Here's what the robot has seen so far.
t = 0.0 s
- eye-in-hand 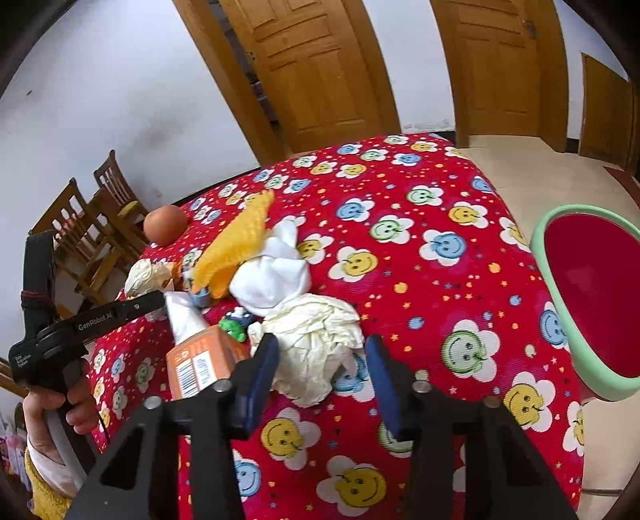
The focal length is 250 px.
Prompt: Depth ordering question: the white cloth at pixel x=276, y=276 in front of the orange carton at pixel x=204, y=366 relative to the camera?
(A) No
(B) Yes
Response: (A) No

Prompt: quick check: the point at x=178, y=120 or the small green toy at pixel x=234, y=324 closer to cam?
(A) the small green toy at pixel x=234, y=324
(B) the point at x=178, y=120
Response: (A) the small green toy at pixel x=234, y=324

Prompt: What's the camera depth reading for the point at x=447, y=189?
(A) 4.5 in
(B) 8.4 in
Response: (B) 8.4 in

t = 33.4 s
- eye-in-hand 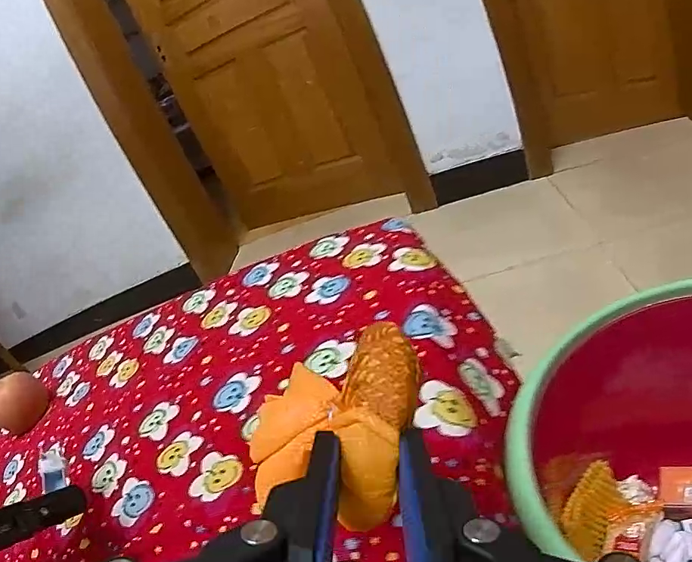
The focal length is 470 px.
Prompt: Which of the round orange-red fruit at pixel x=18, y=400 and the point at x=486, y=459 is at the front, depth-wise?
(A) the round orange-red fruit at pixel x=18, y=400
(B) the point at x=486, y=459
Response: (B) the point at x=486, y=459

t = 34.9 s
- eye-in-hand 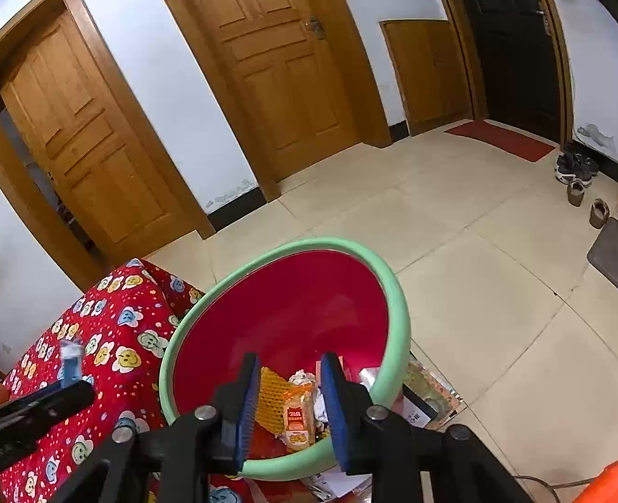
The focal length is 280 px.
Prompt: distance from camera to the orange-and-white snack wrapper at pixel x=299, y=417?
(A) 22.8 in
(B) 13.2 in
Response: (B) 13.2 in

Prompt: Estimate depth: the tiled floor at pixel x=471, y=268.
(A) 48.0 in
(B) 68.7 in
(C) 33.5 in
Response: (C) 33.5 in

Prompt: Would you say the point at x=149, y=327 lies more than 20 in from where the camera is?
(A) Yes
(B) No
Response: (B) No

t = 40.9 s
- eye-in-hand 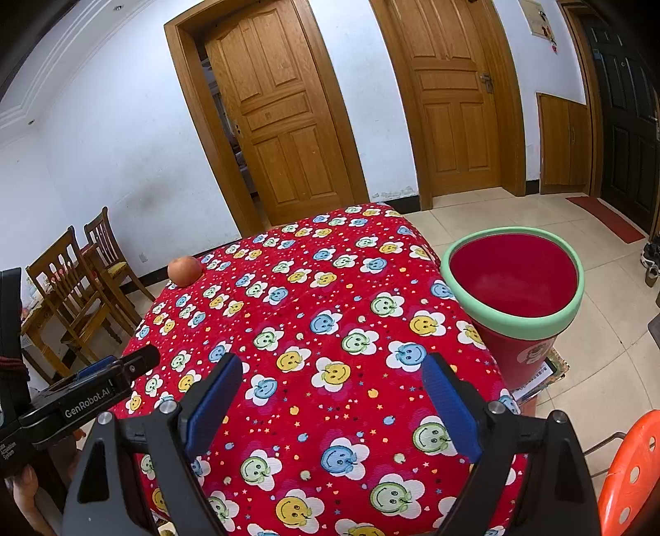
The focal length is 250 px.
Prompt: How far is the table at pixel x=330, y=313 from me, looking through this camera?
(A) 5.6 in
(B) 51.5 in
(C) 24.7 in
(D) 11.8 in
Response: (D) 11.8 in

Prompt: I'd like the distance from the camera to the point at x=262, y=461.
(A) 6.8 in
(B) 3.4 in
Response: (A) 6.8 in

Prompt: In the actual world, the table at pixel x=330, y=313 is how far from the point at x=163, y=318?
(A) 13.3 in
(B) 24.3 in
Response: (A) 13.3 in

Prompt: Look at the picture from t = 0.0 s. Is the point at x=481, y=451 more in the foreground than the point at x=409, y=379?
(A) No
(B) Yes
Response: (B) Yes

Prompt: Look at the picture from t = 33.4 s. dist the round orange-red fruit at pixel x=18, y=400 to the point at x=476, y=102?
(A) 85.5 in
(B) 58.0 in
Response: (B) 58.0 in

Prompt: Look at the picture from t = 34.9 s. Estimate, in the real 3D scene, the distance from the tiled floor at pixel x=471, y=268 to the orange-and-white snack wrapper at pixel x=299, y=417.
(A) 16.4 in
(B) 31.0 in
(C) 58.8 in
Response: (B) 31.0 in

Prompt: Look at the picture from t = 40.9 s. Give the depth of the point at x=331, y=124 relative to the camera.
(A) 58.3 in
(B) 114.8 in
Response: (A) 58.3 in

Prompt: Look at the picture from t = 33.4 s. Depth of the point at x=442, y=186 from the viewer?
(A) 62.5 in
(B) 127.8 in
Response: (A) 62.5 in

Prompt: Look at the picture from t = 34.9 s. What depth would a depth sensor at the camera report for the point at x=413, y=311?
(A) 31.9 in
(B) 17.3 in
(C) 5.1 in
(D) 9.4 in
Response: (A) 31.9 in

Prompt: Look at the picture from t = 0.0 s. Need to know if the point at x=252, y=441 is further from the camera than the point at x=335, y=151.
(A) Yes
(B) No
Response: (B) No

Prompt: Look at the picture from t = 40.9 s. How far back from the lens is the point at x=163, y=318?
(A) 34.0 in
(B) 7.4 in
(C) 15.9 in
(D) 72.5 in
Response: (C) 15.9 in

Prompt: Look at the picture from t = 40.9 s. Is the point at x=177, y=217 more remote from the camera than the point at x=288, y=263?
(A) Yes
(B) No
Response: (A) Yes

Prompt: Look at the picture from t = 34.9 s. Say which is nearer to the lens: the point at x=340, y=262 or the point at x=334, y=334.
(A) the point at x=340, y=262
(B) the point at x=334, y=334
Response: (A) the point at x=340, y=262

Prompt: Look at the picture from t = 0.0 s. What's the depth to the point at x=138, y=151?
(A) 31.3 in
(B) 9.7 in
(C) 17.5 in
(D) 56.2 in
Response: (D) 56.2 in

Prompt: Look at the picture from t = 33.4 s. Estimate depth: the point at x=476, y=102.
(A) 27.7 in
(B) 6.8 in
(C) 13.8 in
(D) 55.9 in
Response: (D) 55.9 in

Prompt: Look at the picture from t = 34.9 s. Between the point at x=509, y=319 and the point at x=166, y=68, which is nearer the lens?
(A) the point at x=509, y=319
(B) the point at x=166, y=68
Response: (A) the point at x=509, y=319

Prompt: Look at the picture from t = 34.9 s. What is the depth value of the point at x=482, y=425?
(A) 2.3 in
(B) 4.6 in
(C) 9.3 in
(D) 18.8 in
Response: (D) 18.8 in

